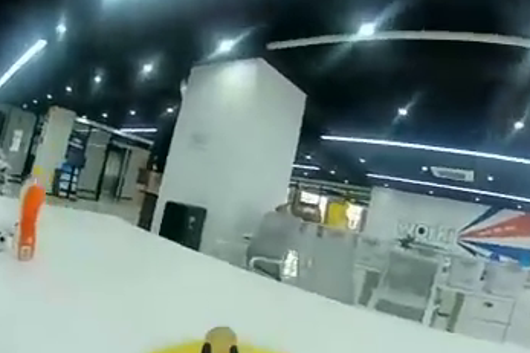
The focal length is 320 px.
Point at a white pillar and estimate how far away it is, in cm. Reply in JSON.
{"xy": [237, 129], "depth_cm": 320.3}
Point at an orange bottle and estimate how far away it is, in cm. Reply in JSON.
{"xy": [32, 197], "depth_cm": 68.2}
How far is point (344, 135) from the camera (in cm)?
513.9
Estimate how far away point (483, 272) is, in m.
1.60
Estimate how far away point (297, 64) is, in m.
3.59
